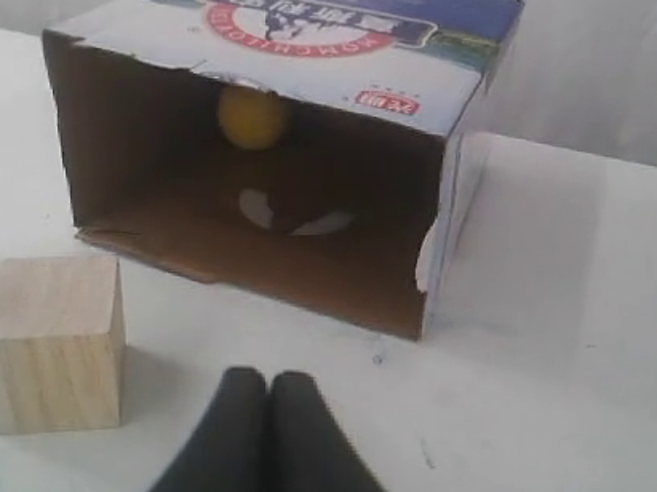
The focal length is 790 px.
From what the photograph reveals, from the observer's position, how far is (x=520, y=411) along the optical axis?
0.420 m

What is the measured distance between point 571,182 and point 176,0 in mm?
326

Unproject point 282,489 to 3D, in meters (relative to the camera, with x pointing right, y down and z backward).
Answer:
(-0.005, 0.027, -0.089)

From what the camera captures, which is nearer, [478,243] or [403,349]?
[403,349]

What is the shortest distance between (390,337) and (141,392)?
0.473 ft

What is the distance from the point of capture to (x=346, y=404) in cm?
41.3

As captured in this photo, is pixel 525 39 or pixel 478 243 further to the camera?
pixel 525 39

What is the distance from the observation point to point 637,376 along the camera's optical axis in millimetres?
449

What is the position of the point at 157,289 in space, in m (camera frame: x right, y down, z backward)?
(-0.105, 0.027, -0.477)

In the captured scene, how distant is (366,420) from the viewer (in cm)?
40.5

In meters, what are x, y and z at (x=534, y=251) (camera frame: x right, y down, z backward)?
(0.137, 0.003, -0.542)

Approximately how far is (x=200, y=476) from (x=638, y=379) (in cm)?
40.8

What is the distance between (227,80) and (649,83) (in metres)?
0.450

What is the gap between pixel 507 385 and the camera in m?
0.435

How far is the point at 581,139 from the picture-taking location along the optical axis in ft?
2.483

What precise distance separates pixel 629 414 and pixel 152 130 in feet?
1.155

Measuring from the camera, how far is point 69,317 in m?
0.359

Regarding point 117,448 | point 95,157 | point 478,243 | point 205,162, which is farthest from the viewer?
point 205,162

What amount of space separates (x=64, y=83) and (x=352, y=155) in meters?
0.246

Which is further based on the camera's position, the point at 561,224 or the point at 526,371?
the point at 561,224

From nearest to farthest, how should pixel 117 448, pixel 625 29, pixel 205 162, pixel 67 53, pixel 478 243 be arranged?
pixel 117 448
pixel 67 53
pixel 478 243
pixel 205 162
pixel 625 29

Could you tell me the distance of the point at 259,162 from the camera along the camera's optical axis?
60.9 cm

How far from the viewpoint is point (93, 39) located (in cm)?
43.8
